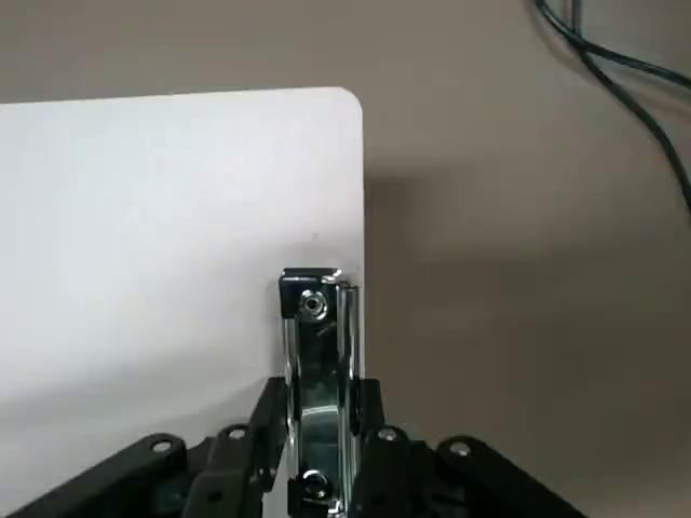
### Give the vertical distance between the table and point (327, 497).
Relative to the table, the height of point (327, 497) is 0.6 inches.

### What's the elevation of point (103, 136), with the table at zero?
Measured up from the table, point (103, 136) is at 0.0 inches.

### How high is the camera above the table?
The camera is 5.8 inches above the table.

